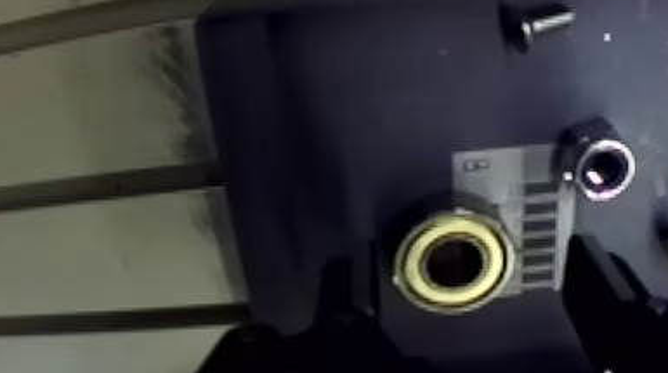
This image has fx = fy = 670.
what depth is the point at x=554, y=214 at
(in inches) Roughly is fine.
about 7 in
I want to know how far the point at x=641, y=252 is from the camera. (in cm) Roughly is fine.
about 19 cm
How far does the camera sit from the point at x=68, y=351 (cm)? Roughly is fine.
about 22 cm
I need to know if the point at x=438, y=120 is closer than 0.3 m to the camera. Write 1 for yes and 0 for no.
1
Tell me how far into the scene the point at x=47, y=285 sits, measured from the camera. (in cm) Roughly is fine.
about 21 cm
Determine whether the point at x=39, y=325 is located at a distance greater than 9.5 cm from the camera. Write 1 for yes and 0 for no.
1
